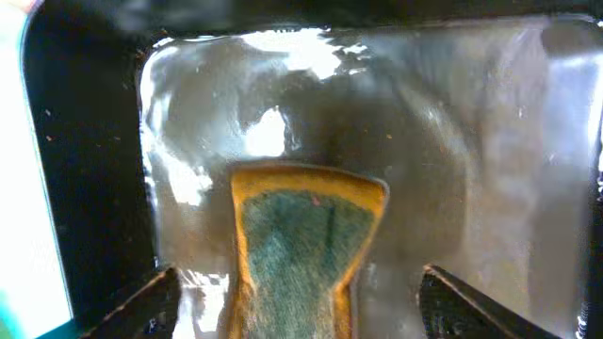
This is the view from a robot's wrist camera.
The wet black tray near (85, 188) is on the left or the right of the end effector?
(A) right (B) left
B
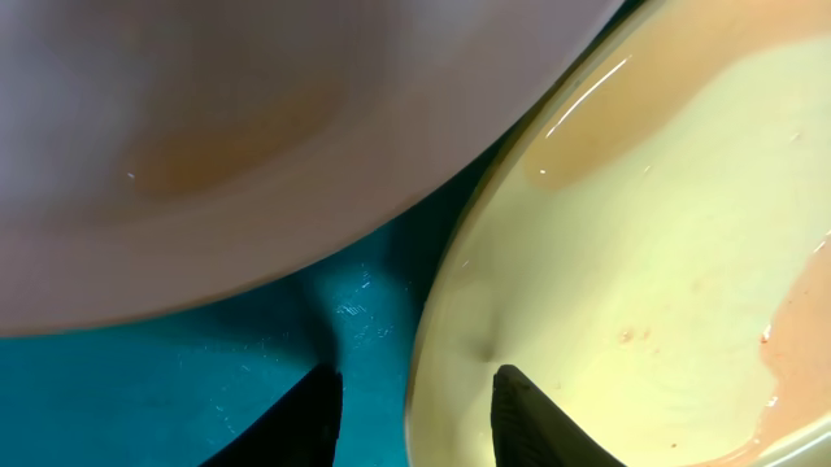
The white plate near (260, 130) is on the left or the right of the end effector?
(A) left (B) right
A
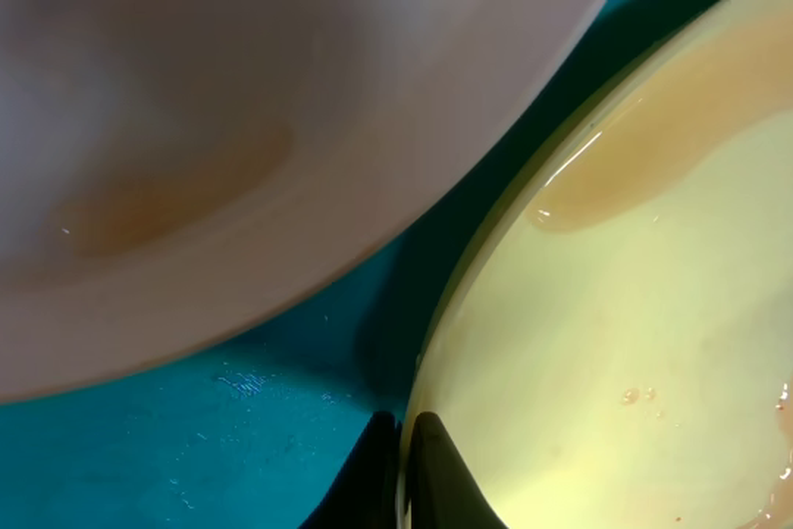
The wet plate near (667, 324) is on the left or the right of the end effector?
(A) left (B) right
B
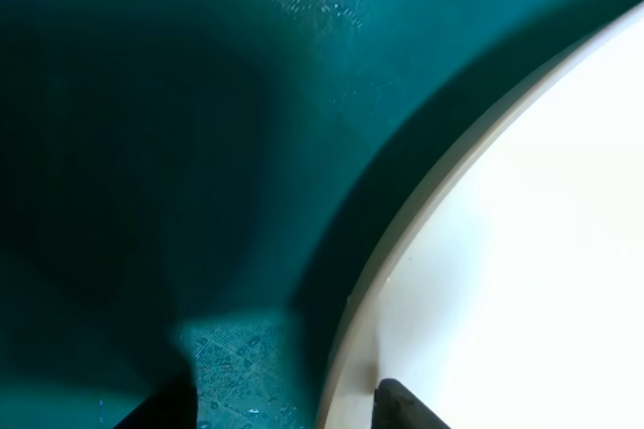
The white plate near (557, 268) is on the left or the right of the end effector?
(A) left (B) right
B
